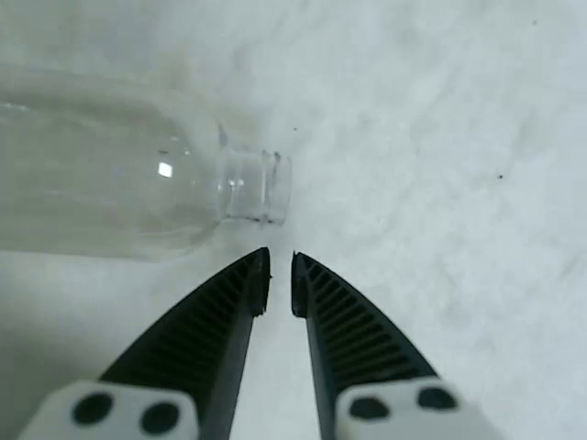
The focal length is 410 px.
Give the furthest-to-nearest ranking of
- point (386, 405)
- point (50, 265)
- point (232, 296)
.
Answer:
point (50, 265) > point (232, 296) > point (386, 405)

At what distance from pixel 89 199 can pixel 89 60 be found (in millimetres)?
48

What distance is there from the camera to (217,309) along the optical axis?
0.350ft

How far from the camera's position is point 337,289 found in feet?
0.384

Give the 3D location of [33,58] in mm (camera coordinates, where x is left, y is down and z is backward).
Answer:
(92, -56, -141)

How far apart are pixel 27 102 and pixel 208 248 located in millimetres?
79

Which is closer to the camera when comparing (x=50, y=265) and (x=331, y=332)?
(x=331, y=332)

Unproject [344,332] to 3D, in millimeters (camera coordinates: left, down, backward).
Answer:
(-10, 27, -101)

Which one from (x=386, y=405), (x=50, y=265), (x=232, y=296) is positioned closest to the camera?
(x=386, y=405)

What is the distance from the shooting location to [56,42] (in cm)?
14.1

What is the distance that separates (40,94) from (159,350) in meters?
0.103

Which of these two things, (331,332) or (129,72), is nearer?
(331,332)

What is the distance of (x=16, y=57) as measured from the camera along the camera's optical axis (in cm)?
14.1

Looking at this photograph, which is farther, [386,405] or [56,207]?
[56,207]

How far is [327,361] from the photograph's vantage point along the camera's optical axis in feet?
0.304

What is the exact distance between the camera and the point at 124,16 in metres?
0.143

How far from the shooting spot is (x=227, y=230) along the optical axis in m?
0.164

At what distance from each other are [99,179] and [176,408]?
9.9 centimetres

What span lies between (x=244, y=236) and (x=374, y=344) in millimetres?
83

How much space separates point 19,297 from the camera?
15.8 cm

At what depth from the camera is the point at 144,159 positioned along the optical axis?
146 millimetres

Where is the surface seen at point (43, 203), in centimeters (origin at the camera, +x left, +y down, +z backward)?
(9.1, -0.6, -14.6)

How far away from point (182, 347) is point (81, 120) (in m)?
0.094
